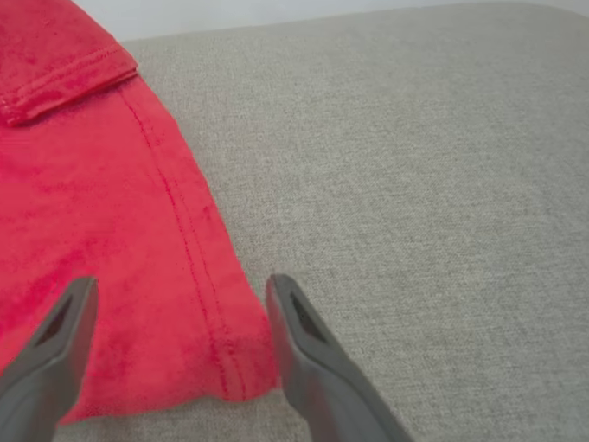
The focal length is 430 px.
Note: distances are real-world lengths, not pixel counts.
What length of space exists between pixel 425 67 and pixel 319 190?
0.450ft

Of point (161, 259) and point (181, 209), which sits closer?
point (161, 259)

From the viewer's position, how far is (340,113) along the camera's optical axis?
23.5 centimetres

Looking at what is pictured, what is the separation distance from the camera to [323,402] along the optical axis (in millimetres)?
76

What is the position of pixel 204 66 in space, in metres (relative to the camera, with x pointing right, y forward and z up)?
(-0.058, 0.275, 0.101)

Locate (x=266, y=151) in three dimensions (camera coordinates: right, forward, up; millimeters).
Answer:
(-14, 208, 33)

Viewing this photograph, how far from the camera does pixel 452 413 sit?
134 mm

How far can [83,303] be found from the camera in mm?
88

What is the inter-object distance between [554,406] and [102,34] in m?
0.258

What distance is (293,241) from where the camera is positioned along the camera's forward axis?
17.0 centimetres

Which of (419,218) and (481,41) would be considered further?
(481,41)

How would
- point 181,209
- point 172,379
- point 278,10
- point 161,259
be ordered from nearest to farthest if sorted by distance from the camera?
point 172,379 < point 161,259 < point 181,209 < point 278,10

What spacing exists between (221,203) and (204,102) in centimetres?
8.5

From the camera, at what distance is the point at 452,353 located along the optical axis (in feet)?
0.481

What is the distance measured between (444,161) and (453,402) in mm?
114

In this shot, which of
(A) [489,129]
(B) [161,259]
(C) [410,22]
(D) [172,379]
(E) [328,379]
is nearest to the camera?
(E) [328,379]

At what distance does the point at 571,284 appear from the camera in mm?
170

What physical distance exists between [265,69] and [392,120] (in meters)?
0.088

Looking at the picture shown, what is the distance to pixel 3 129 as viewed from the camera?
0.194 metres

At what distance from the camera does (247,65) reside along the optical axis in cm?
27.6

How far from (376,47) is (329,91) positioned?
7.2 centimetres

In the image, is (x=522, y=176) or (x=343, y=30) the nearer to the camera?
(x=522, y=176)

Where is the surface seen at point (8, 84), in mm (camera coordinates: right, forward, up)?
(-141, 189, 70)
